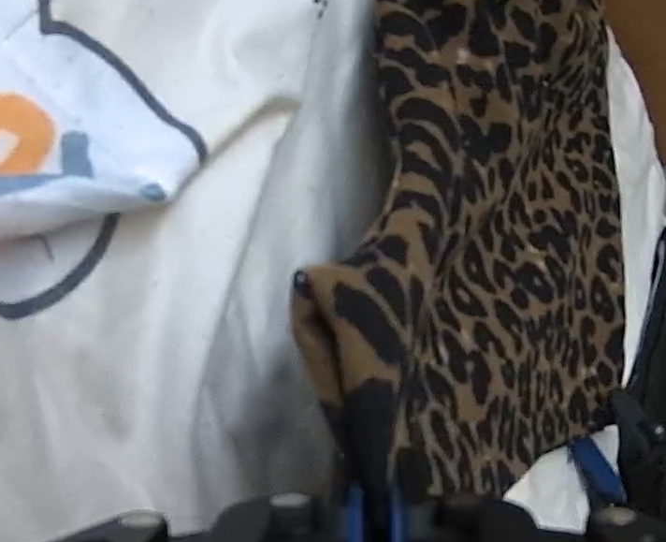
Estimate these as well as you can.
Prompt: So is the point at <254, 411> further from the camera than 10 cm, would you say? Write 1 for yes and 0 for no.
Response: 1

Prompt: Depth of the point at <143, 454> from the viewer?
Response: 16.2 cm

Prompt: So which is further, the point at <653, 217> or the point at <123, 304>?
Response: the point at <653, 217>

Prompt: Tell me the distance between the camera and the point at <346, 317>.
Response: 13.8 cm

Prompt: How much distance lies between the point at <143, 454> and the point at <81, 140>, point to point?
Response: 7.7 cm

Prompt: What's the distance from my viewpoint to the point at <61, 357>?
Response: 14.8 cm

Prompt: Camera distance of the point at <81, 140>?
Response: 14.9 cm

